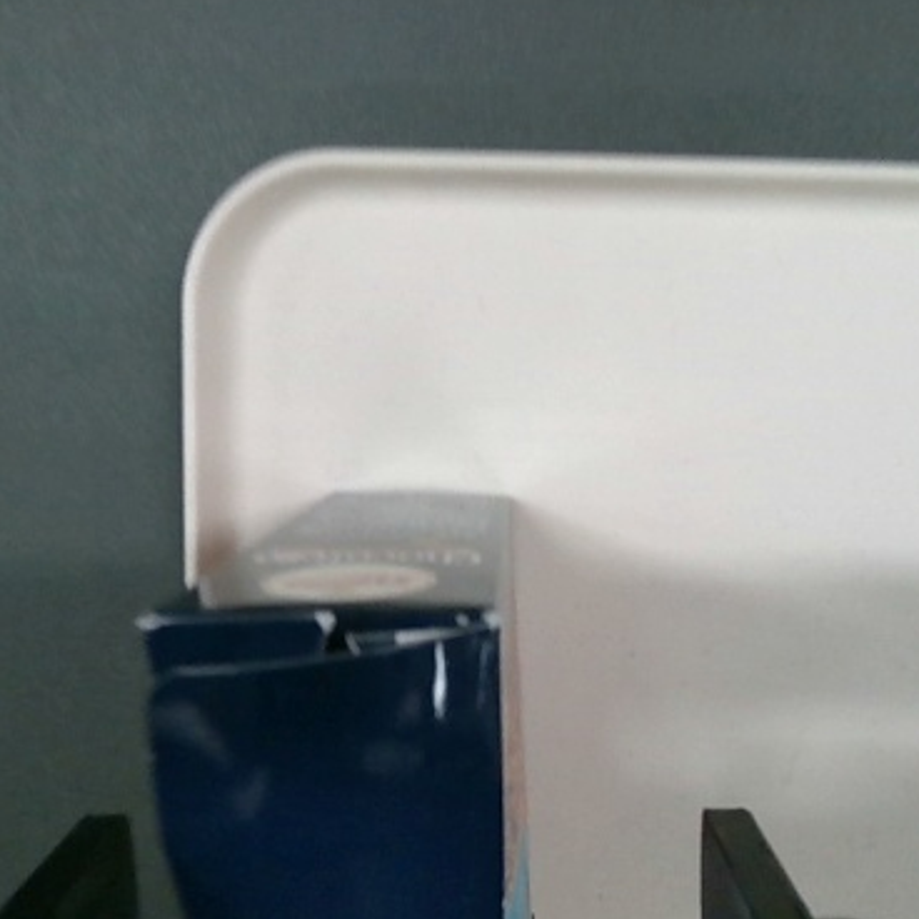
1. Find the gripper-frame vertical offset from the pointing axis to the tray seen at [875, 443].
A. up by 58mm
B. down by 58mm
A. up by 58mm
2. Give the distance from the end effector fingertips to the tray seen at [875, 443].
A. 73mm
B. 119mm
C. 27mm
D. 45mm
B. 119mm
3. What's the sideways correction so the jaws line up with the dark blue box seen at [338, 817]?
left by 5mm
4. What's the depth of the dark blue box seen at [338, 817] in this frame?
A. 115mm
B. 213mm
A. 115mm
